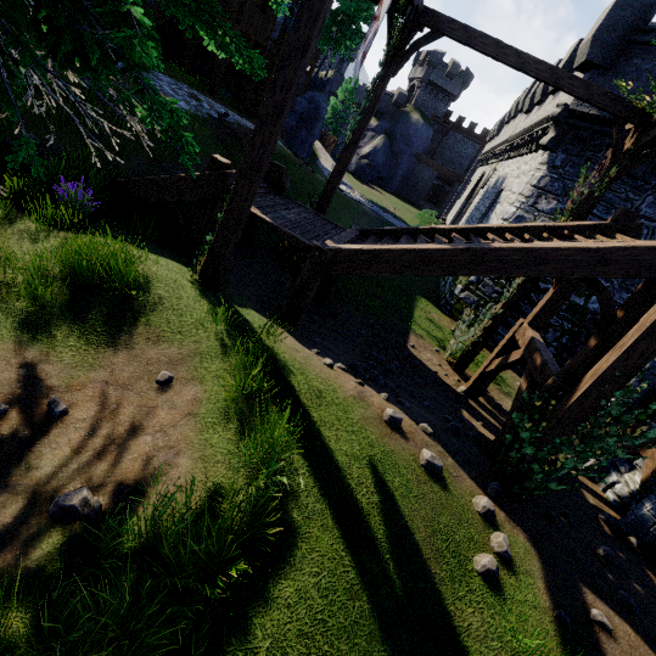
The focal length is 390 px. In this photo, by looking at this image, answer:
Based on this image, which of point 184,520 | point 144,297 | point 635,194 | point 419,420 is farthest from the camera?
point 635,194

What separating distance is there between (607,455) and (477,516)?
2254 mm

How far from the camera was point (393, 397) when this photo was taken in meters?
7.30

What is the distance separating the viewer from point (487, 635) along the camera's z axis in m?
4.39

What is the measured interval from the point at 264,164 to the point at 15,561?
5.49m

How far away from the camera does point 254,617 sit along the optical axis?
10.8ft

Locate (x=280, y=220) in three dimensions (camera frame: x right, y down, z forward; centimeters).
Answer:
(-103, -230, 816)

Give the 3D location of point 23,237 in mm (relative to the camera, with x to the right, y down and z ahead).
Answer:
(-4940, -1465, 5962)

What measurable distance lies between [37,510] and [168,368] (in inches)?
80.9

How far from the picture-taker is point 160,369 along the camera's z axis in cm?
499

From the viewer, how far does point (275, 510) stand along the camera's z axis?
4.03 metres

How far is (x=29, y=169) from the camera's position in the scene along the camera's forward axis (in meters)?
7.17

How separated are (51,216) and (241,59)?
189 inches

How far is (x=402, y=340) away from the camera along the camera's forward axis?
39.6ft

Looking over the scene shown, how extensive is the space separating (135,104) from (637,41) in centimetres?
1547

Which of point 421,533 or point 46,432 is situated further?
point 421,533

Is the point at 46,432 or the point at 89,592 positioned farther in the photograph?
the point at 46,432

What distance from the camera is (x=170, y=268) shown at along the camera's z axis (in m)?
6.52

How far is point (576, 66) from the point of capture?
13581 millimetres

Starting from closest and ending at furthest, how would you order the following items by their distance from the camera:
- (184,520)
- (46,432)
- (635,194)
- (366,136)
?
(184,520) < (46,432) < (635,194) < (366,136)

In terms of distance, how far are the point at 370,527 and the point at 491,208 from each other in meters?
18.8

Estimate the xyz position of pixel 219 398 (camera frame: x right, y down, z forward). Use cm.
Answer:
(-137, 88, 489)

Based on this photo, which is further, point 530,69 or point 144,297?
point 530,69
